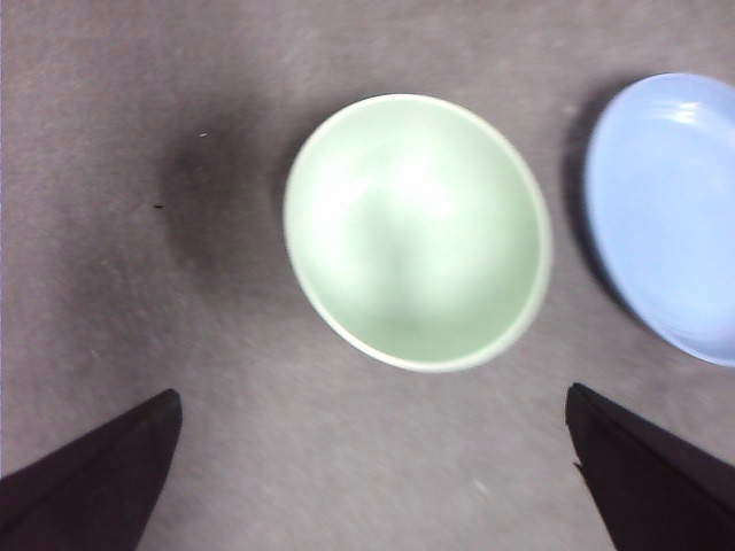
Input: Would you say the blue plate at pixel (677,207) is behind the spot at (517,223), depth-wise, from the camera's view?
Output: yes
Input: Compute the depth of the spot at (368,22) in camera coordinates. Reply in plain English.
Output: The spot at (368,22) lies at roughly 33.0 centimeters from the camera.
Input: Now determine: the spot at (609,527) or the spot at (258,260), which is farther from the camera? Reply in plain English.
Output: Ranking the spot at (609,527) and the spot at (258,260) by depth, the farther comes out as the spot at (258,260).
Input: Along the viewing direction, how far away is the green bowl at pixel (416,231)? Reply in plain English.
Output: Along the camera's viewing axis, the green bowl at pixel (416,231) is 31.1 centimeters out.
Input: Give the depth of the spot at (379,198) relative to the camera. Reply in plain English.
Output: The distance from the camera to the spot at (379,198) is 30.5 centimeters.
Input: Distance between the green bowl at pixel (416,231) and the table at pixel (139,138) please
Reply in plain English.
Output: From the green bowl at pixel (416,231) to the table at pixel (139,138) it is 15.9 centimeters.
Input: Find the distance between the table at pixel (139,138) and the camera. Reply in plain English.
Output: The range from the camera to the table at pixel (139,138) is 27.6 centimeters.
